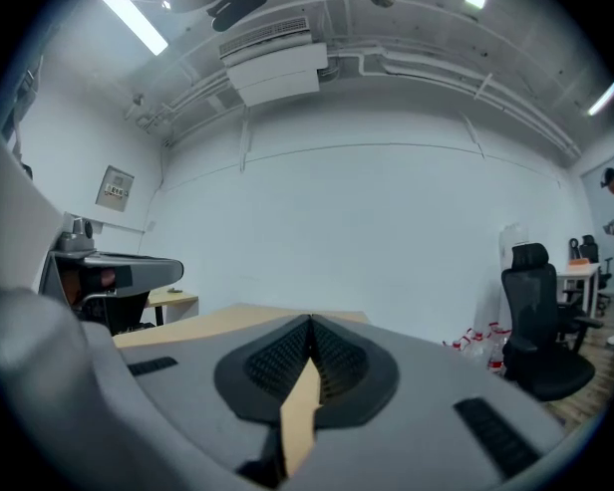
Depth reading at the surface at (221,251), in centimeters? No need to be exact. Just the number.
120
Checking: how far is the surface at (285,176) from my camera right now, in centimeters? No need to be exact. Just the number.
114
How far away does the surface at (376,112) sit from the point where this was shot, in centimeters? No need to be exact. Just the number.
104
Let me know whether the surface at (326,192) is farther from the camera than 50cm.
Yes.
